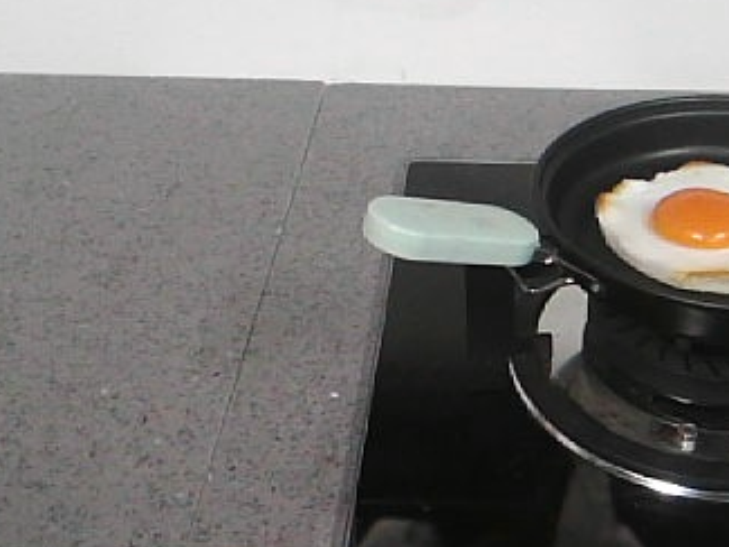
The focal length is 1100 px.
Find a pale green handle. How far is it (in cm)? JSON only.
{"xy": [427, 229], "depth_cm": 36.3}
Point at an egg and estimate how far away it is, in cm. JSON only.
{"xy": [705, 227], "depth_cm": 43.5}
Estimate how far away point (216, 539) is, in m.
0.412
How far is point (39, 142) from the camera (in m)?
0.627
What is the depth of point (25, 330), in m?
0.503
